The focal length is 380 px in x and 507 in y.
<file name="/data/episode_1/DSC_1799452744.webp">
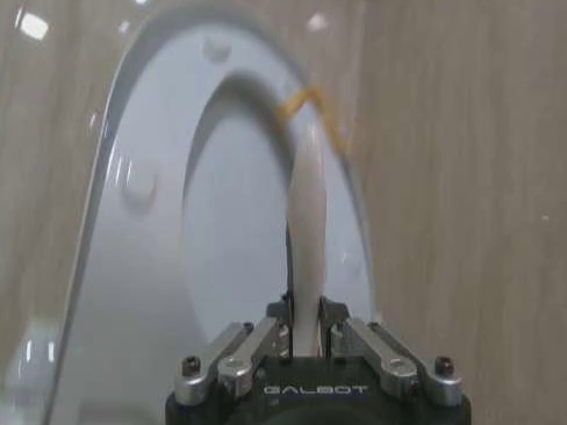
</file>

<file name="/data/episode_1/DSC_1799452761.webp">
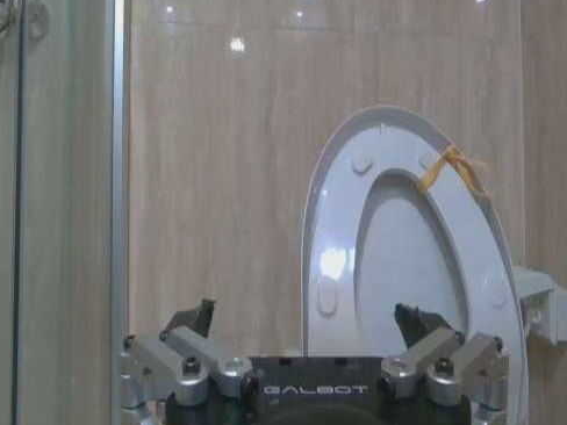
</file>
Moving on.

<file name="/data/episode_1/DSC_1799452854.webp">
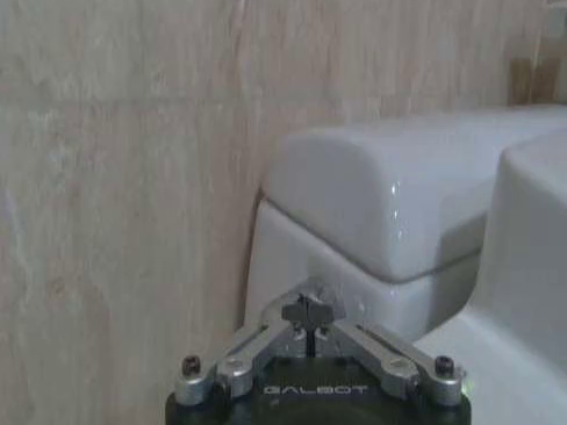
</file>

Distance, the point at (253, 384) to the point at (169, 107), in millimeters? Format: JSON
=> {"answer_mm": 213}
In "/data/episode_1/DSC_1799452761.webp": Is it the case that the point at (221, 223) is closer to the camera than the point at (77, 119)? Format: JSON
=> {"answer": false}
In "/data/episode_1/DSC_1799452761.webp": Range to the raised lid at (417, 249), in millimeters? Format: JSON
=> {"answer_mm": 709}
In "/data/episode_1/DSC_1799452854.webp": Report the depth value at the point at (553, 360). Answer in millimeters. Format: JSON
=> {"answer_mm": 186}
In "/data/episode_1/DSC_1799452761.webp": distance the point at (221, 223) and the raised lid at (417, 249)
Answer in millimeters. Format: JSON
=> {"answer_mm": 482}
